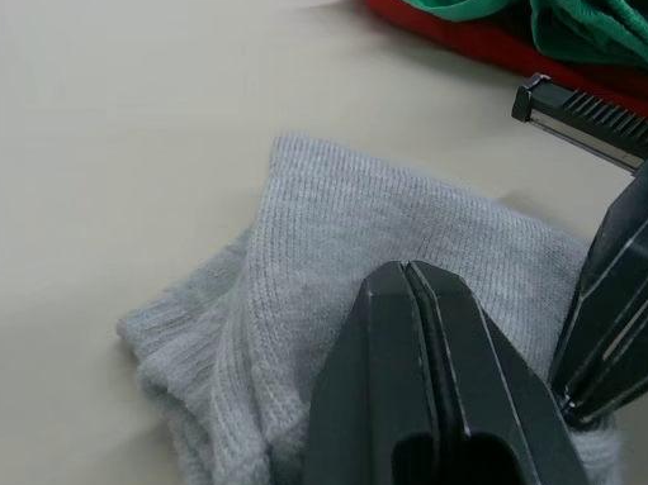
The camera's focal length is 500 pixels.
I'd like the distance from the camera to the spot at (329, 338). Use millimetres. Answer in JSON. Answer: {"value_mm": 84}
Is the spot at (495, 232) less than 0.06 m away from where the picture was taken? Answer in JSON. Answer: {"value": false}
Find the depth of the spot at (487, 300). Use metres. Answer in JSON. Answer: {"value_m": 0.096}
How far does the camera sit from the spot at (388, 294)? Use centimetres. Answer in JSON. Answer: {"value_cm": 7.3}
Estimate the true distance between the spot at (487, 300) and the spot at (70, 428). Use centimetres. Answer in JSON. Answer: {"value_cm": 8.2}
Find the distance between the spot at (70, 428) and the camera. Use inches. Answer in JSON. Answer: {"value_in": 3.7}
